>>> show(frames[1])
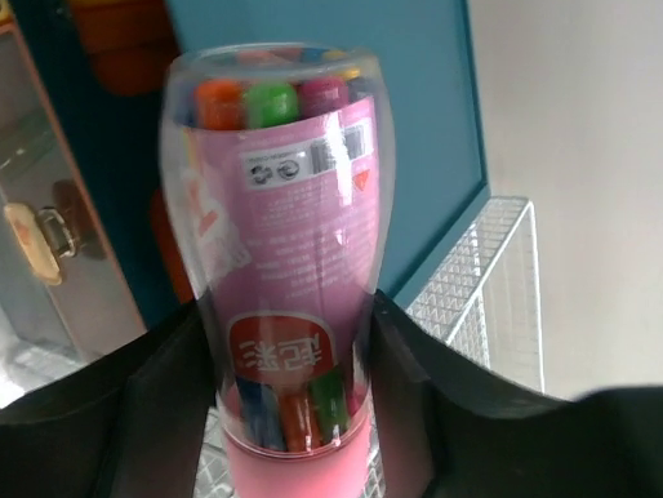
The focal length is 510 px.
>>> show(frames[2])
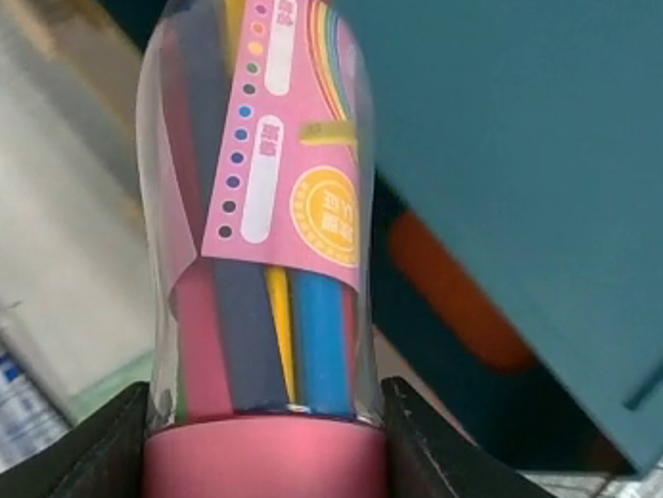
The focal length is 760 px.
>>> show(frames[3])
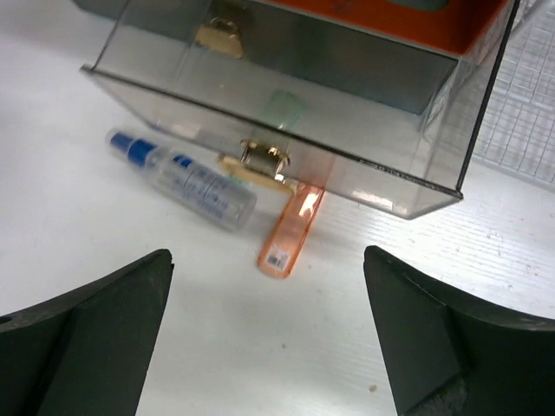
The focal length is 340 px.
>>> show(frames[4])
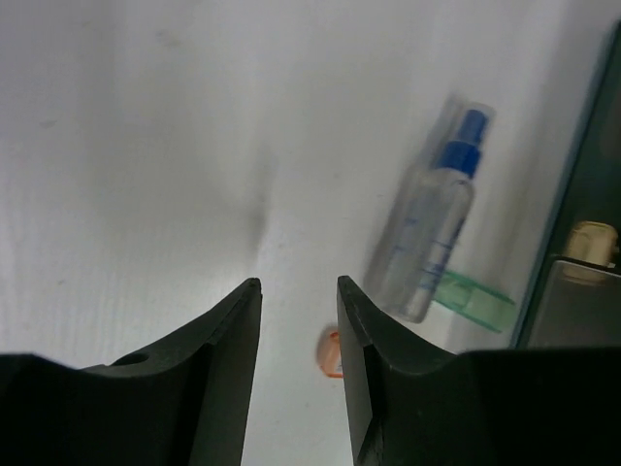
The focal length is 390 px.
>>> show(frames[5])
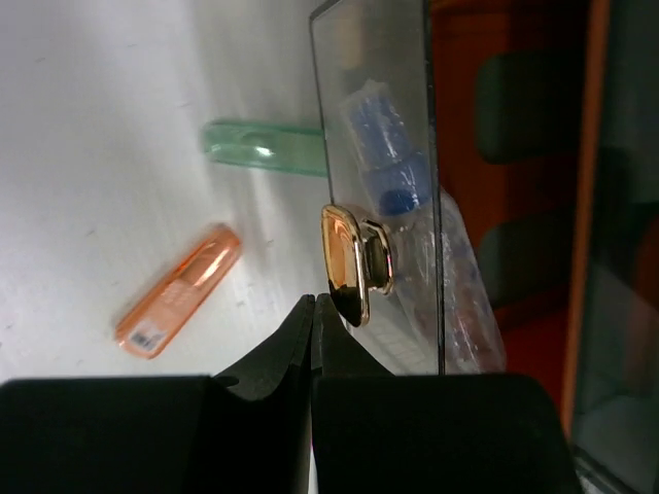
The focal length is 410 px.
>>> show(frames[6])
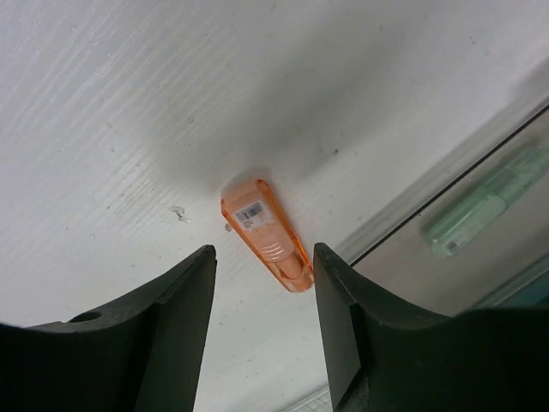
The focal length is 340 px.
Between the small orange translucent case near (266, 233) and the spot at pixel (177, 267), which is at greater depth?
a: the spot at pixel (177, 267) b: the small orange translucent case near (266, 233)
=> b
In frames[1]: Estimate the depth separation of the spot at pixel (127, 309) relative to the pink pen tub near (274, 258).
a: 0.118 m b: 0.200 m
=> a
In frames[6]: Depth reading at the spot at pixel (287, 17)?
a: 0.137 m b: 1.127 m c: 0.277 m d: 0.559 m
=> a
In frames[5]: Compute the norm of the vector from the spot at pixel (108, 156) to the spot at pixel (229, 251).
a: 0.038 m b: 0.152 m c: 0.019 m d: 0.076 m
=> d
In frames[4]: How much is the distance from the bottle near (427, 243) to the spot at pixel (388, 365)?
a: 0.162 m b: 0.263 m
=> a
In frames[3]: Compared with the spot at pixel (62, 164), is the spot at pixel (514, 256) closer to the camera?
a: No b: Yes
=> b
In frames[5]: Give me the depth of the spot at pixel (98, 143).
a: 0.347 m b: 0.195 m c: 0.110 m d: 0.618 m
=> b
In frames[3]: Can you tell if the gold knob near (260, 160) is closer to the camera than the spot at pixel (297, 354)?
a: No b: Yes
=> b
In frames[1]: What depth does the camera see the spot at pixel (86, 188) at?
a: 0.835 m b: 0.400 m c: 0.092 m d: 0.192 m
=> d
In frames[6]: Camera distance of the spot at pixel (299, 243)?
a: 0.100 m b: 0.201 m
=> b
